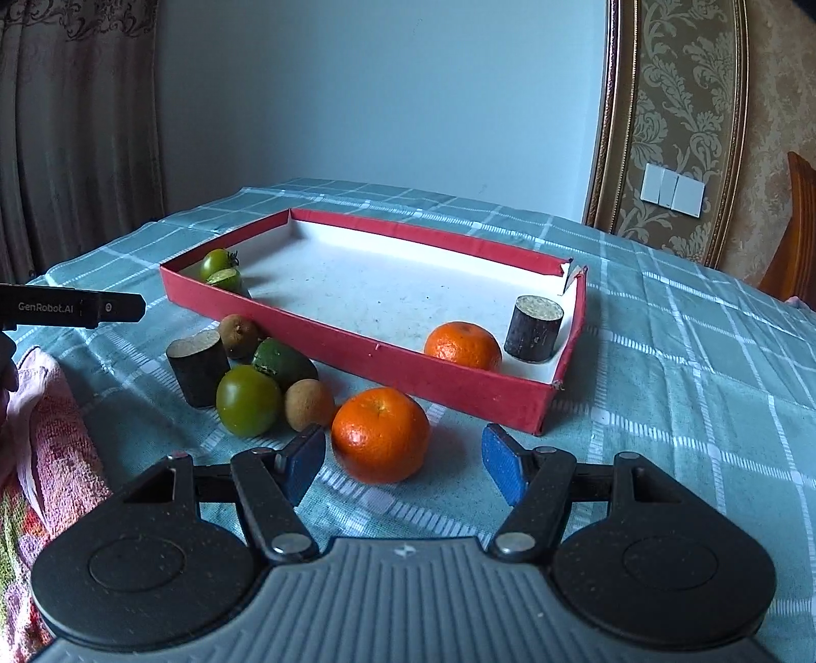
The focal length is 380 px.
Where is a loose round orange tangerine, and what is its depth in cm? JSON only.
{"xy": [380, 433], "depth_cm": 15.1}
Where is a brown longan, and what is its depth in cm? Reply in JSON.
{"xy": [308, 404], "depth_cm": 17.6}
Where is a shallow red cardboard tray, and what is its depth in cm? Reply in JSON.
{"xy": [357, 351], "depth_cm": 20.7}
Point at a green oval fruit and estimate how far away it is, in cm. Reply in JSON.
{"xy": [283, 362], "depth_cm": 19.5}
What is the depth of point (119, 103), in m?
0.696
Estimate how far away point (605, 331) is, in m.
0.286
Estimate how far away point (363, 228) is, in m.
0.383
